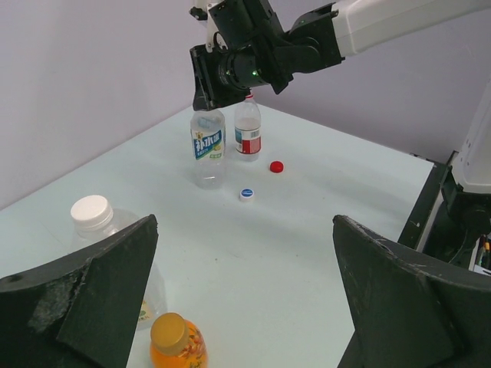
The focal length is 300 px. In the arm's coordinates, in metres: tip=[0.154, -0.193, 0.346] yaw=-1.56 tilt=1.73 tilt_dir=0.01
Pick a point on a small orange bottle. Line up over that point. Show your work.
Small orange bottle: at (178, 346)
Going straight down, the gripper lands: below the image
Error right in the image ≈ -0.081 m
Error up in the image ≈ 0.028 m
Image right, in the arm's axes = (cos(yaw), sin(yaw)) = (cos(-1.56), sin(-1.56)) = (0.011, -1.000)
Image up, in the arm's axes = (-sin(yaw), cos(yaw)) = (1.000, 0.011)
Move = error right * image right + error up * image up = -0.081 * (0.011, -1.000) + 0.028 * (1.000, 0.011) = (0.027, 0.081) m
Goal = tip + move = (0.154, -0.193) + (0.027, 0.081) = (0.181, -0.112) m
Length of the move = sqrt(0.027^2 + 0.081^2) = 0.085 m
Lined up to begin with (within 0.02 m)? 0.085 >= 0.02, so no
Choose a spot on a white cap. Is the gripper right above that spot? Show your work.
White cap: at (90, 212)
Going straight down, the gripper lands: below the image
Error right in the image ≈ -0.168 m
Error up in the image ≈ 0.118 m
Image right, in the arm's axes = (cos(yaw), sin(yaw)) = (cos(-1.56), sin(-1.56)) = (0.011, -1.000)
Image up, in the arm's axes = (-sin(yaw), cos(yaw)) = (1.000, 0.011)
Move = error right * image right + error up * image up = -0.168 * (0.011, -1.000) + 0.118 * (1.000, 0.011) = (0.116, 0.169) m
Goal = tip + move = (0.154, -0.193) + (0.116, 0.169) = (0.270, -0.024) m
Length of the move = sqrt(0.116^2 + 0.169^2) = 0.205 m
Lined up (within 0.02 m)? 0.205 >= 0.02, so no
